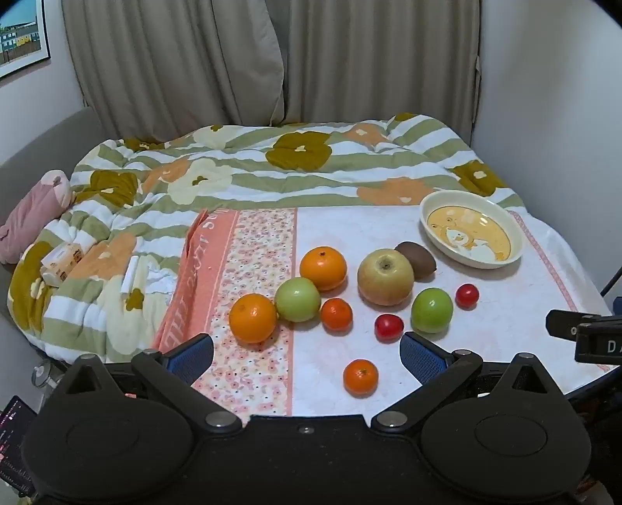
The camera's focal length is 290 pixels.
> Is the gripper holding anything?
No, the gripper isn't holding anything.
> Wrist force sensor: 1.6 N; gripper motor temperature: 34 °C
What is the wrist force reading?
The wrist force reading is 1.6 N.
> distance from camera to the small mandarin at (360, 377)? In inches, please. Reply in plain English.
Measured from the camera, the small mandarin at (360, 377) is 10.7 inches away.
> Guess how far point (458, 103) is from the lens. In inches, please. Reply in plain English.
The photo places point (458, 103) at a depth of 47.3 inches.
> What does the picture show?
Black robot grippers face a bed with a striped floral cover, where assorted fruit and a white bowl with a yellow cartoon design sit on a cloth.
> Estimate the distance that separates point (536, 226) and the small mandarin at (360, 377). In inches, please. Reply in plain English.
Point (536, 226) and the small mandarin at (360, 377) sit about 19.5 inches from each other.
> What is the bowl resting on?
The bowl is resting on a mostly white cloth spread over the bed.
